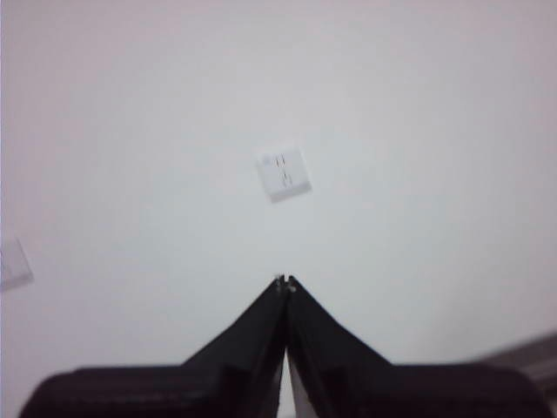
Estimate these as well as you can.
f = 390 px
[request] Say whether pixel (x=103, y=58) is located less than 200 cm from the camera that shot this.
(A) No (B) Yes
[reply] B
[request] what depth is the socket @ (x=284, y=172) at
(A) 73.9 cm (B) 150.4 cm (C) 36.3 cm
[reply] A
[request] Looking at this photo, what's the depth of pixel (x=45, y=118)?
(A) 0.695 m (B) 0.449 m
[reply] A
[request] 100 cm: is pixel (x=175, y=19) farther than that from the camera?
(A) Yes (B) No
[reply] B
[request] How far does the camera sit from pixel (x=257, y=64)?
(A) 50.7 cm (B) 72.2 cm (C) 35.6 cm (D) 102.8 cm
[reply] B
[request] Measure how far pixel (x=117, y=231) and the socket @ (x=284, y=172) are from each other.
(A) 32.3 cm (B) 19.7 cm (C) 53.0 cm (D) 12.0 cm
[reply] A
